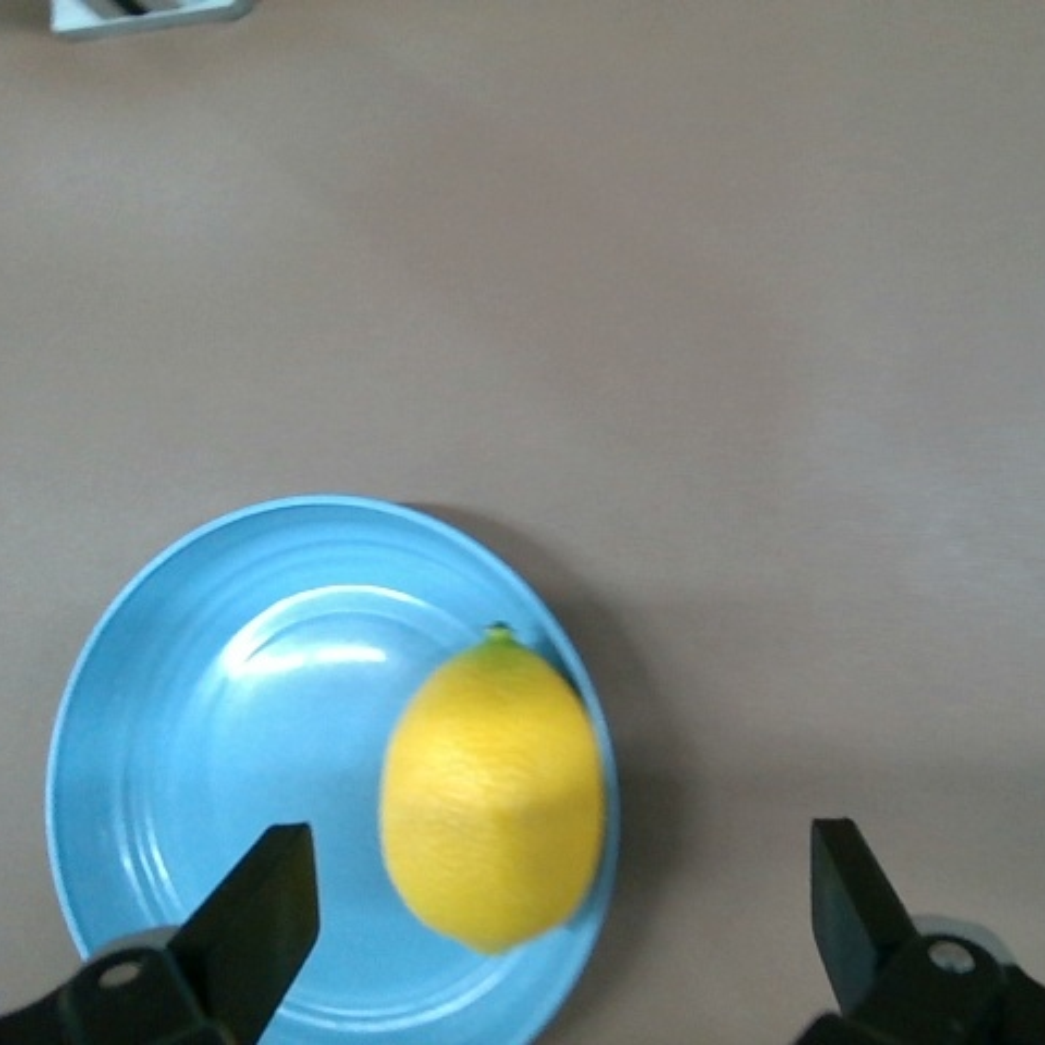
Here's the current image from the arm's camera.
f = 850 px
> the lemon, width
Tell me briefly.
It's about 2.7 in across.
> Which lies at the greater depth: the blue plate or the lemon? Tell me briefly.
The blue plate, it's more distant.
